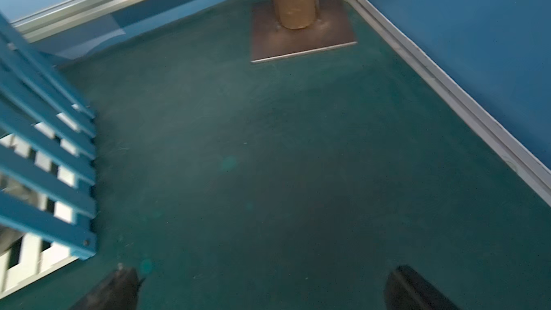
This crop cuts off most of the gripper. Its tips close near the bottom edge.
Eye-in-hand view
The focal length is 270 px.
1. Is the gripper more to the left than the white-slatted blue shelf rack near (8, 88) is? (Y/N)
N
2. what depth is the white-slatted blue shelf rack near (8, 88) at
The white-slatted blue shelf rack near (8, 88) is at a depth of 24 cm.
